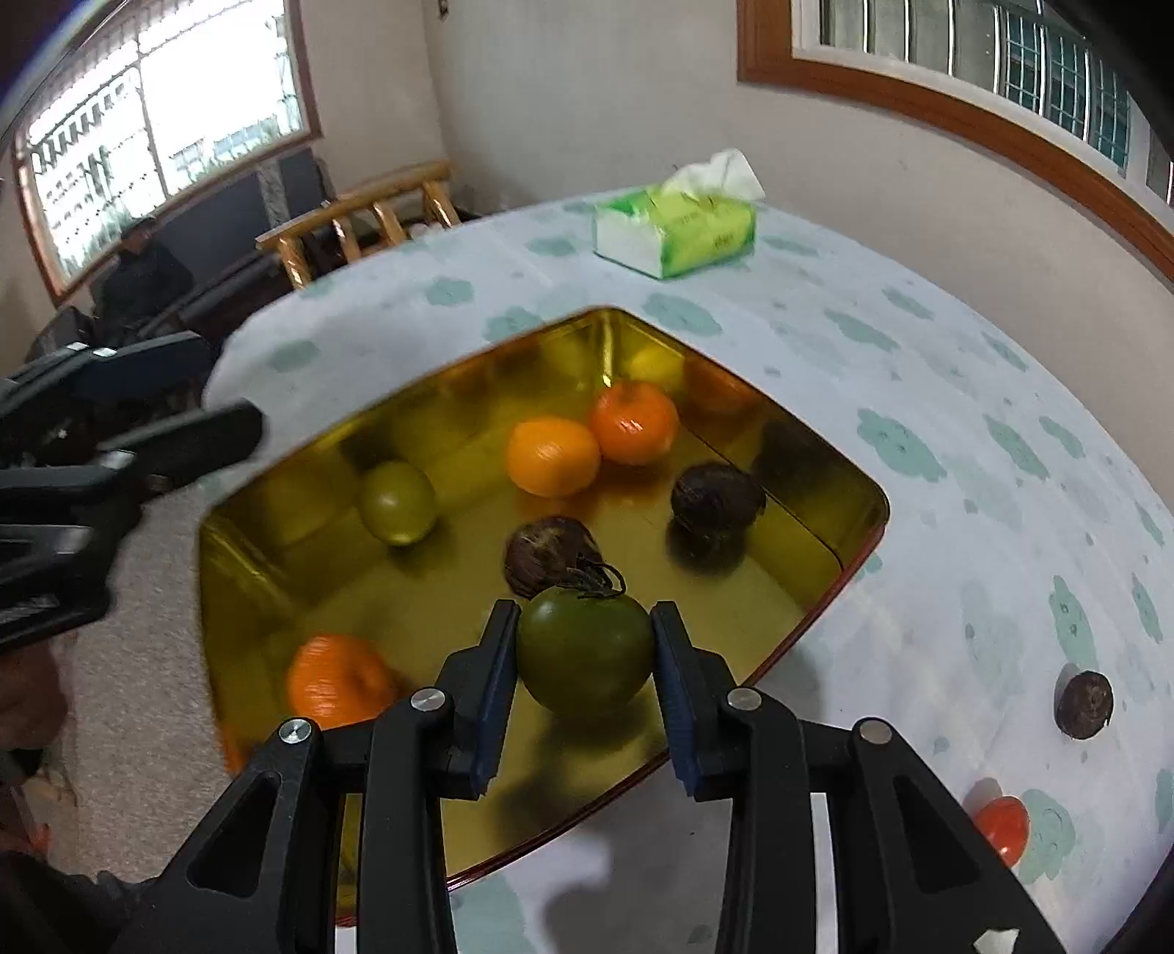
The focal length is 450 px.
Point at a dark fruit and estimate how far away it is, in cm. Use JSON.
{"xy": [552, 551], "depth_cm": 15.8}
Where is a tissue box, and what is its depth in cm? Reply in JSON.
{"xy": [662, 233], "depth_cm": 31.5}
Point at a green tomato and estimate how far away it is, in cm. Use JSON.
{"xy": [585, 650], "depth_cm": 10.1}
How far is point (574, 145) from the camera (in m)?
1.119
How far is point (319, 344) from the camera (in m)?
0.326
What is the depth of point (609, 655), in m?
0.102
